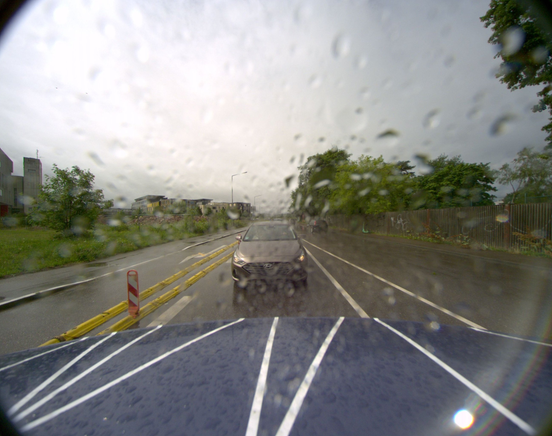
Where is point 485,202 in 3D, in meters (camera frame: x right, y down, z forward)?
(50.28, -3.79, 46.31)

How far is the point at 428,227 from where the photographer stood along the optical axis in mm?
11987

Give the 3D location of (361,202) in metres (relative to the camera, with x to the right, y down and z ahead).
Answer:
(9.94, -1.81, 22.49)

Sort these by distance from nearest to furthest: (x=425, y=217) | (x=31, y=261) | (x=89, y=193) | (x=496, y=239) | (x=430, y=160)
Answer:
(x=31, y=261) → (x=496, y=239) → (x=425, y=217) → (x=89, y=193) → (x=430, y=160)

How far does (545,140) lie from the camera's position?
37.0 feet

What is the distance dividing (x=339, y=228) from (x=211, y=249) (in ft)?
65.4

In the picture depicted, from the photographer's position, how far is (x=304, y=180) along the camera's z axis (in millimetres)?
41025

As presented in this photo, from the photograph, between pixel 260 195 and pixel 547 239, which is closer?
pixel 547 239

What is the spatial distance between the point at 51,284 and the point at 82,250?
3750mm

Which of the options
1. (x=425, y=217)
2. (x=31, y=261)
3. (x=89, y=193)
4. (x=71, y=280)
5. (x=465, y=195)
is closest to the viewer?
(x=71, y=280)

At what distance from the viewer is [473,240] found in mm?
9838

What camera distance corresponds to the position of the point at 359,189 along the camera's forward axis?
64.8ft

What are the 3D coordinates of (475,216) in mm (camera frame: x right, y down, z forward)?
(10112, -94, 9757)

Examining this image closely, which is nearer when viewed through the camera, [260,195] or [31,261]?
[31,261]

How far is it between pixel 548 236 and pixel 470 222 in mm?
2769

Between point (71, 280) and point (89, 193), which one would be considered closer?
point (71, 280)

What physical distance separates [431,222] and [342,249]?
6.80 m

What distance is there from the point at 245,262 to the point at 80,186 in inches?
691

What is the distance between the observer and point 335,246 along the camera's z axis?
11.3 meters

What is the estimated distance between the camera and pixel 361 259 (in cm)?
786

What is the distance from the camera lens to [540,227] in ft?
24.5

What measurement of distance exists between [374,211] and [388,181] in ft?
10.3

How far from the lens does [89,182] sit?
14.0m
